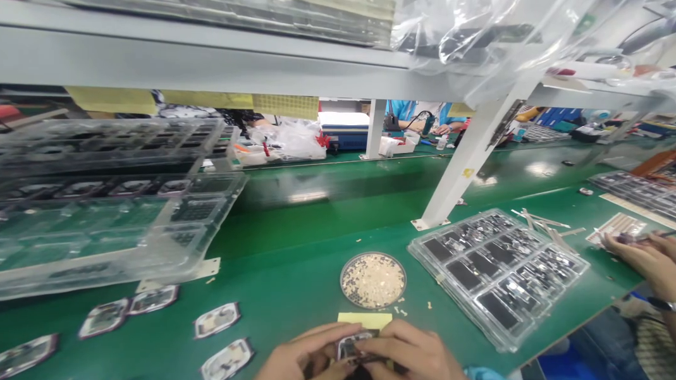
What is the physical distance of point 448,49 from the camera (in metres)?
0.14

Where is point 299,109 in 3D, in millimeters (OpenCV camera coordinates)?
(-103, -300, 577)

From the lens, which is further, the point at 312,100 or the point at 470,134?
the point at 312,100

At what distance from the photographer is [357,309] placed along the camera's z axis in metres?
0.33

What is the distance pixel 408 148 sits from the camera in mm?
809

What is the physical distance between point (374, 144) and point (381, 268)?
54.5 cm

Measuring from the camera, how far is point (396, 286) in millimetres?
340

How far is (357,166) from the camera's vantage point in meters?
0.83

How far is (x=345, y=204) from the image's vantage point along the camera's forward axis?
62.6 cm

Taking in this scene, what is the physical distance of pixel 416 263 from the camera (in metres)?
0.37

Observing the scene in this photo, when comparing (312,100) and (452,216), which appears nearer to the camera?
(452,216)

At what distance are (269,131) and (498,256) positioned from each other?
862 mm

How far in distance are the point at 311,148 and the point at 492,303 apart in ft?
2.37

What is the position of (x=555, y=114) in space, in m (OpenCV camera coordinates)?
(5.090, -2.376, 3.531)

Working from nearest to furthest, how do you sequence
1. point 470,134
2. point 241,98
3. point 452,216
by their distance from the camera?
1. point 470,134
2. point 452,216
3. point 241,98

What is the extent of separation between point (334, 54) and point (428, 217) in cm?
42.5

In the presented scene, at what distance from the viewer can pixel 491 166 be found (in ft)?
3.65

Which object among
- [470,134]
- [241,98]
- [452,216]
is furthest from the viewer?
[241,98]

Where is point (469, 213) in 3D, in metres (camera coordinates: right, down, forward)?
(0.364, 0.089, 0.486)

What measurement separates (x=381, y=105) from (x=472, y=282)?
652 mm

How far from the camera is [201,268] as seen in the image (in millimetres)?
417

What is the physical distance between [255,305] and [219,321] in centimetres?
4.5
